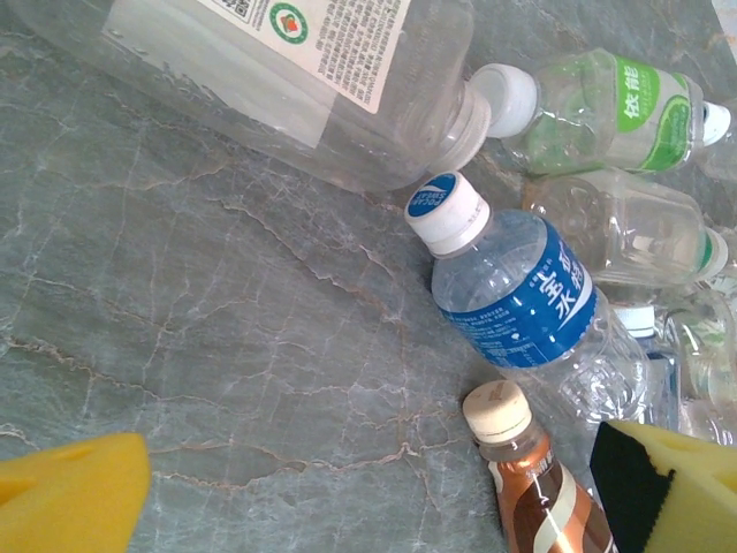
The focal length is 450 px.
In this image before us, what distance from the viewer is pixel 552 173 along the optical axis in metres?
0.25

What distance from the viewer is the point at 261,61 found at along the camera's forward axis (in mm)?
133

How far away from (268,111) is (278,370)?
10.3 centimetres

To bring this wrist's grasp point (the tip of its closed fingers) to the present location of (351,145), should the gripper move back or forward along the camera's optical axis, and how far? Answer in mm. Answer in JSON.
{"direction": "forward", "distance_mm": 60}

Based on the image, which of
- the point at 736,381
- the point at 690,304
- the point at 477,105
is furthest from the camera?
the point at 736,381

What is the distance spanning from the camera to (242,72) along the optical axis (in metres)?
0.13

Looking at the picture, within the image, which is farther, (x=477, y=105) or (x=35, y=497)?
(x=477, y=105)

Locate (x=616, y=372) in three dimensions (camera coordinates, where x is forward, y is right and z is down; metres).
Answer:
(0.217, 0.122, 0.046)

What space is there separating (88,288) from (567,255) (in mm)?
184

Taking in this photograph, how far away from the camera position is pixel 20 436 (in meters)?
0.14

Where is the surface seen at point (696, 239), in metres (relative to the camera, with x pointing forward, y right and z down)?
(0.264, 0.196, -0.023)

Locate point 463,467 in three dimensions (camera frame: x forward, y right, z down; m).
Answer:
(0.248, 0.055, 0.104)

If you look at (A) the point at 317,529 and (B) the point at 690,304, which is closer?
(A) the point at 317,529

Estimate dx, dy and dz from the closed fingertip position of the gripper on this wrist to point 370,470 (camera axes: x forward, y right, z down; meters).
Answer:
(0.122, 0.002, 0.058)

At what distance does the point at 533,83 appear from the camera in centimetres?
20.6

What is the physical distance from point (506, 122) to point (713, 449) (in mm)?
166

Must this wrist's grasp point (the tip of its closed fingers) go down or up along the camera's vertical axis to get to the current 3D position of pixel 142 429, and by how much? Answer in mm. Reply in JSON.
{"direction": "down", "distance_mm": 20}

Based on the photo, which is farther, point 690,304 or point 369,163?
point 690,304

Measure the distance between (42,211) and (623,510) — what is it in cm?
17.8

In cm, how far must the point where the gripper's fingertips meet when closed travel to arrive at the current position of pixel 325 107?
10.4

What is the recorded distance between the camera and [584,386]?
213mm

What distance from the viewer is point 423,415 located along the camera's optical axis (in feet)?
0.76

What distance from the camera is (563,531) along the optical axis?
0.22 meters

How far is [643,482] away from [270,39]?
0.14 metres

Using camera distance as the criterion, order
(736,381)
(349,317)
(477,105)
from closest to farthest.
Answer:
(477,105) → (349,317) → (736,381)

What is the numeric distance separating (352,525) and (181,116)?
7.58 inches

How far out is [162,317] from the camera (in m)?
0.17
